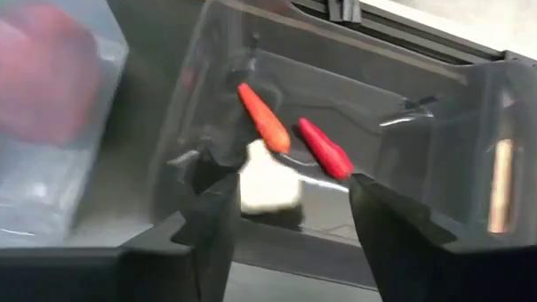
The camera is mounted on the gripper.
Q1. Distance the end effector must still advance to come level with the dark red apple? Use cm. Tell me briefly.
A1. 4.9 centimeters in the pointing direction.

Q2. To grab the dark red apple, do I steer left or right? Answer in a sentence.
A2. Pretty sure it's left.

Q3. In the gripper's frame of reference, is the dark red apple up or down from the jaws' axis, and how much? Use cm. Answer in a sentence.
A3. Jog 3.7 centimeters up.

